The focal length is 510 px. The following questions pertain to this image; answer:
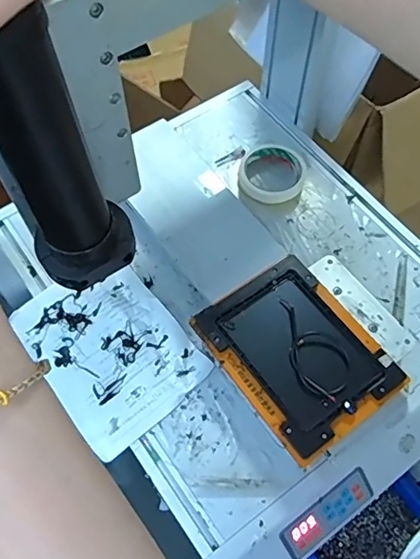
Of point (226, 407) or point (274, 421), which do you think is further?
point (226, 407)

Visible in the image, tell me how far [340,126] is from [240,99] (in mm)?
164

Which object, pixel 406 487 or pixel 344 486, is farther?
pixel 406 487

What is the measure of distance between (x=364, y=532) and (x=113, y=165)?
557 mm

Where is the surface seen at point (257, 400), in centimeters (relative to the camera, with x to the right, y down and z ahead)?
(5.0, 12.9, 53.7)

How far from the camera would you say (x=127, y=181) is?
466 mm

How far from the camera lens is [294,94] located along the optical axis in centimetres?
79.9

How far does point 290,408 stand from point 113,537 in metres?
0.318

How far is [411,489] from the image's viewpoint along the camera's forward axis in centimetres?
65.0

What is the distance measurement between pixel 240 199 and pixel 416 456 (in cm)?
39.9

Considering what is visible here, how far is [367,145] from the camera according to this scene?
0.829 m

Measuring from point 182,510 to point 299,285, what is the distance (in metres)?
0.280

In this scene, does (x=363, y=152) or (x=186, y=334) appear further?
(x=363, y=152)

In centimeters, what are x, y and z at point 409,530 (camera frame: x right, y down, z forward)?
(26.0, 32.7, 65.0)

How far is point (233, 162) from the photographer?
766 millimetres

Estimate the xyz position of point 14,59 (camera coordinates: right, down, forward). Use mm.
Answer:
(-100, -112, 266)

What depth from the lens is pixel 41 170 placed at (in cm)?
33.4

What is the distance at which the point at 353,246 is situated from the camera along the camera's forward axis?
692 mm

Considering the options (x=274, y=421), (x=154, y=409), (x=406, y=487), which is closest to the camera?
(x=274, y=421)

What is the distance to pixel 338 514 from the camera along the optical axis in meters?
0.550

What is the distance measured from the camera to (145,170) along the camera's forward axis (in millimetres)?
721

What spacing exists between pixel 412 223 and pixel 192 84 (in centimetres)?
68.6

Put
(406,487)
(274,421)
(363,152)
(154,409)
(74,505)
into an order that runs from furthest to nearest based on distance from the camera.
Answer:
1. (363,152)
2. (406,487)
3. (154,409)
4. (274,421)
5. (74,505)
